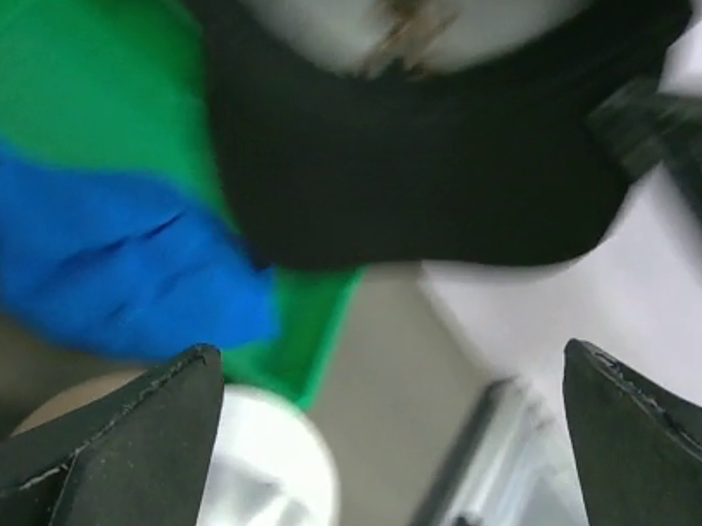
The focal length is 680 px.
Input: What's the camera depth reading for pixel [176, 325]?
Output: I'd say 17.3in.
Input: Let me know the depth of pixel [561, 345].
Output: About 31.5in from the camera.
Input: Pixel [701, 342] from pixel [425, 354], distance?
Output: The distance is about 11.8in.
